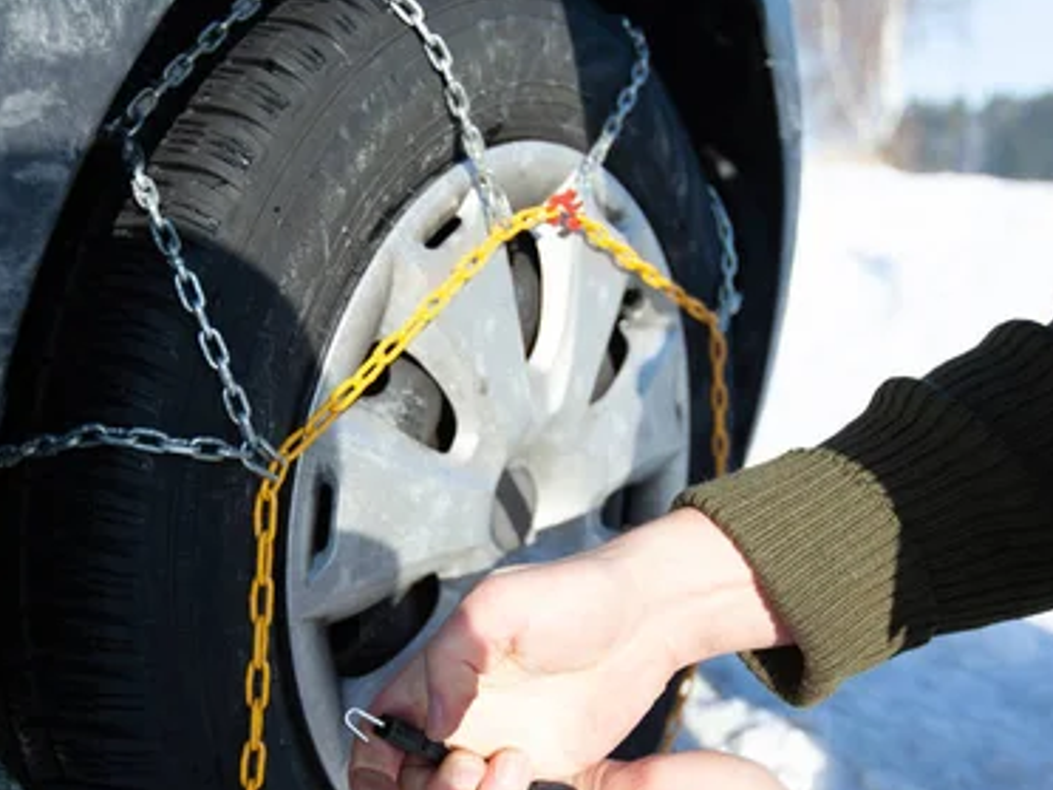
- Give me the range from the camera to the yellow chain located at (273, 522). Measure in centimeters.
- It's about 111.2 cm away.
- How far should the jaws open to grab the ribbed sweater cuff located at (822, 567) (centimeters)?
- Around 10.1 cm across.
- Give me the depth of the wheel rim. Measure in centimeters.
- About 125.2 cm from the camera.
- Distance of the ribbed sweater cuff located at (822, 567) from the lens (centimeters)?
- Approximately 112.9 cm.
